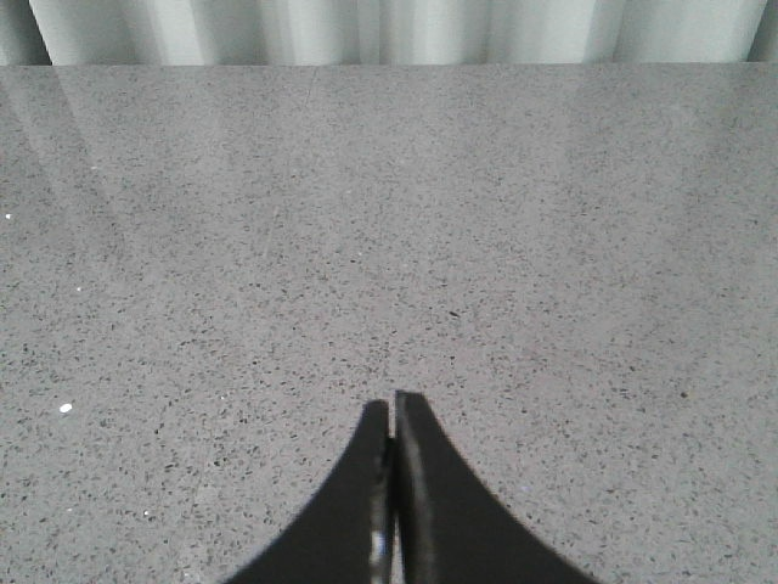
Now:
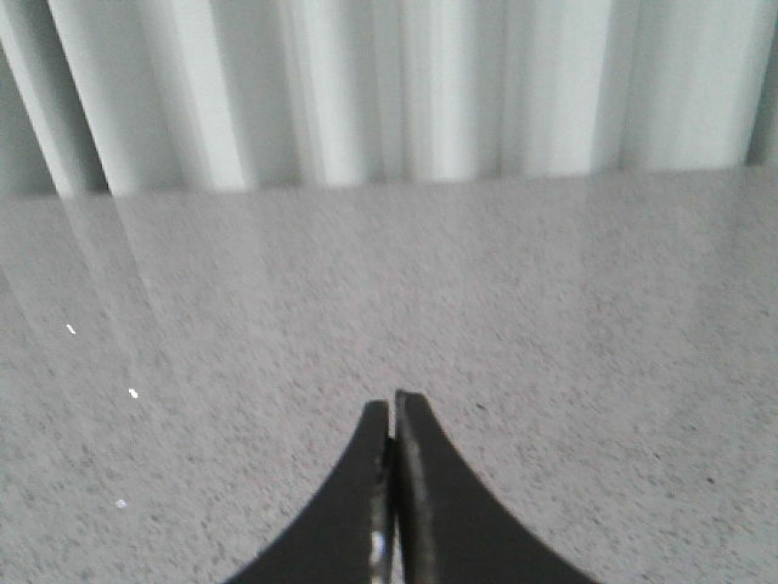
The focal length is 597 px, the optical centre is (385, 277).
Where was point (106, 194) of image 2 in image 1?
[46, 64]
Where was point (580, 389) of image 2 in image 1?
[558, 298]
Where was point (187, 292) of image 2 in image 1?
[138, 179]
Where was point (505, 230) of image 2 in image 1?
[488, 123]
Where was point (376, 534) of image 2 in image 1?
on the gripper
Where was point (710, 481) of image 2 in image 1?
[683, 396]
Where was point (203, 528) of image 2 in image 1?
[155, 435]
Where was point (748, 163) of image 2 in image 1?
[750, 58]
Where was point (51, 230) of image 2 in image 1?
out of view
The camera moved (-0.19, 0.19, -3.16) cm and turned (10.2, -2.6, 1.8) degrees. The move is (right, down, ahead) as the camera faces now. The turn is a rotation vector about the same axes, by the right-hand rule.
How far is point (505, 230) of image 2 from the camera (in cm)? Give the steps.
Match in image 1: (488, 123)
Lens distortion: small
Corrected for the turn = (488, 123) rotated by (-10.2, 2.6, -1.8) degrees = (510, 228)
Disparity in x = 510 − 505 = 5 px, too small to triangulate
Estimated depth ≈ 57.4 cm
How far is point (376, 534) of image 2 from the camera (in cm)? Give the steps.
Match in image 1: it moves with the camera, so can't triangulate
Estimated depth ≈ 7.2 cm
